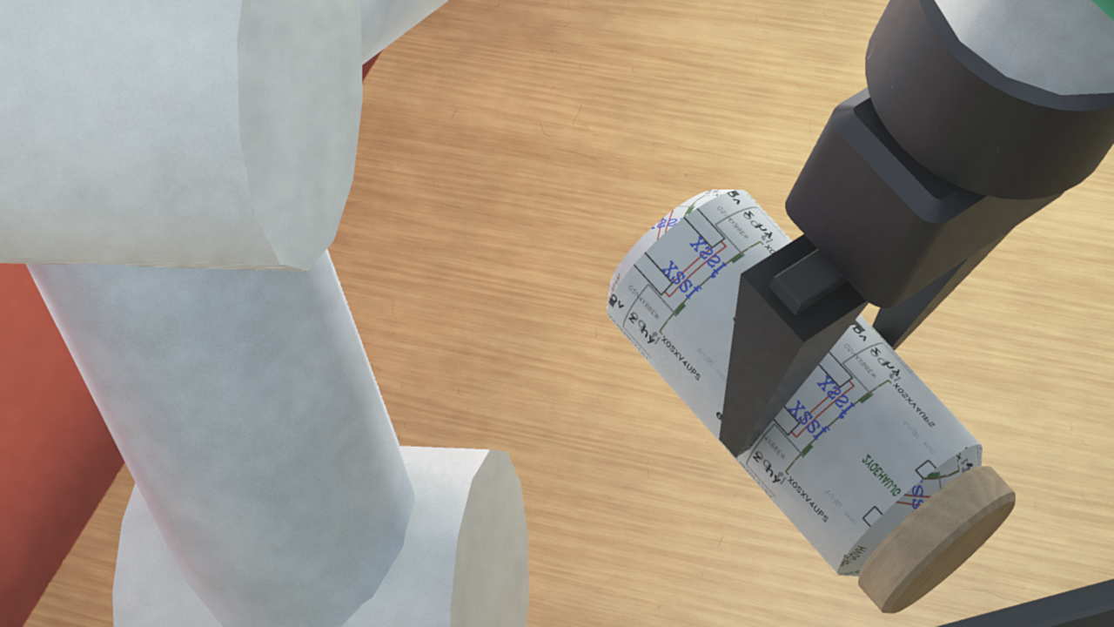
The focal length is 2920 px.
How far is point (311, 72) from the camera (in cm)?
78.5
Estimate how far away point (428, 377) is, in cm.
130.3
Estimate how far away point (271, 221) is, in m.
0.757
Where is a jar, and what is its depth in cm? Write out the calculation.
Position in the image: (838, 429)
Opposite edges: (736, 461), (875, 332)
Apparent span = √((875 − 736)² + (461 − 332)²) = 190 px
Physical span ≈ 6.0 cm
Depth = focal length × physical span ÷ apparent span = 2920 × 6.0 ÷ 190 = 92.2 cm
